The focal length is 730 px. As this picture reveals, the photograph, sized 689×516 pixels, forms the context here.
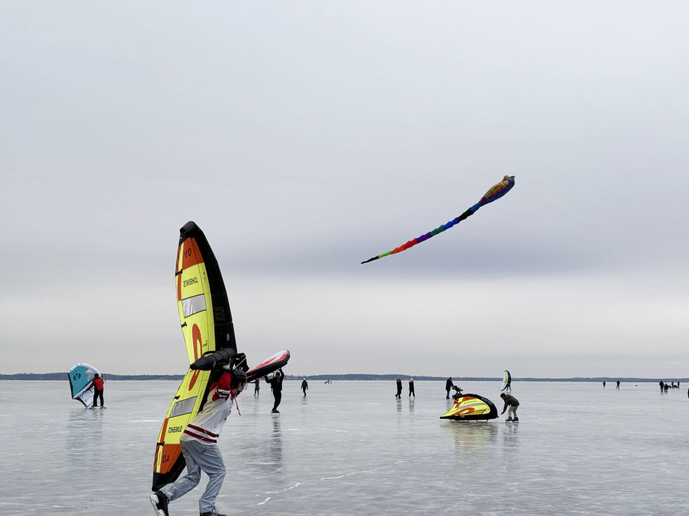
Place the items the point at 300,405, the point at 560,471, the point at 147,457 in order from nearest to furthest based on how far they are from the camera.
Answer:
the point at 560,471, the point at 147,457, the point at 300,405

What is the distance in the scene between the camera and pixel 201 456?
8309 millimetres

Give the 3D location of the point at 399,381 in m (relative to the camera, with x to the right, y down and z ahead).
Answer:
(4.02, 9.21, 52.36)

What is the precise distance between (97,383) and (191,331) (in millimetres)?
30573

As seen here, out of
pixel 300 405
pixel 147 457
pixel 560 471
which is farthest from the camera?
pixel 300 405

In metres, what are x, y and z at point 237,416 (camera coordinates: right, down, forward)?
(-4.26, 6.39, 28.62)

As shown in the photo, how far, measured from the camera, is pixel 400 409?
39.2 meters

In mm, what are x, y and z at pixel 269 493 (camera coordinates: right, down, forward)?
(-1100, 3492, 10441)

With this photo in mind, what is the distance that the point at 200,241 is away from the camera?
9.43 metres

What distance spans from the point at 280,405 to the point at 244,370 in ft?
113

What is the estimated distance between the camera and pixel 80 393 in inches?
1528

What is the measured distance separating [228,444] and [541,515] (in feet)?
36.1

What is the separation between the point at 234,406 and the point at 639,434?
656 inches

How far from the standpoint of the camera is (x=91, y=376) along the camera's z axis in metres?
38.5

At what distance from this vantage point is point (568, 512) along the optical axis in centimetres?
888

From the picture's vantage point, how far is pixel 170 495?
8.18 m

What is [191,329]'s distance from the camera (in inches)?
367

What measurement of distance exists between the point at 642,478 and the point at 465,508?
4.42m

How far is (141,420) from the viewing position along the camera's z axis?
27.7 m

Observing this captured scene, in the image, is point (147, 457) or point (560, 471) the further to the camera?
point (147, 457)

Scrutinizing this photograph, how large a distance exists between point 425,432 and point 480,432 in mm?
1684
